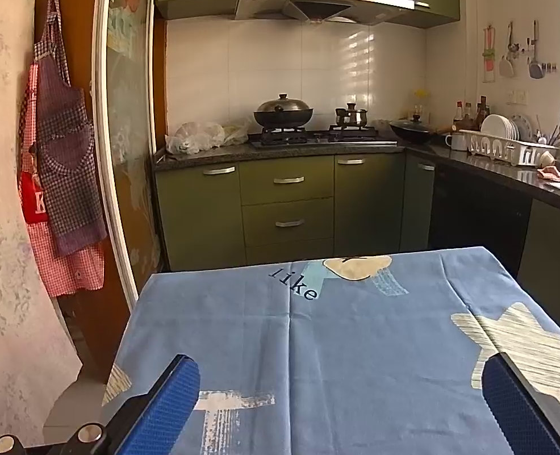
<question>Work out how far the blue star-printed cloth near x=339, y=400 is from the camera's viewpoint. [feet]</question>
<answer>1.1 ft</answer>
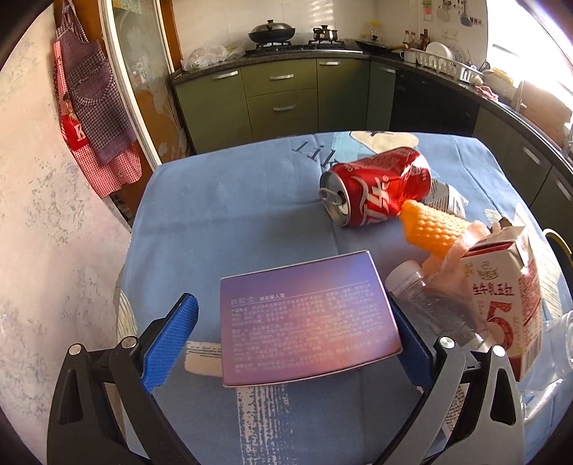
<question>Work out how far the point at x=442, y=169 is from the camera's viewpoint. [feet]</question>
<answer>0.9 ft</answer>
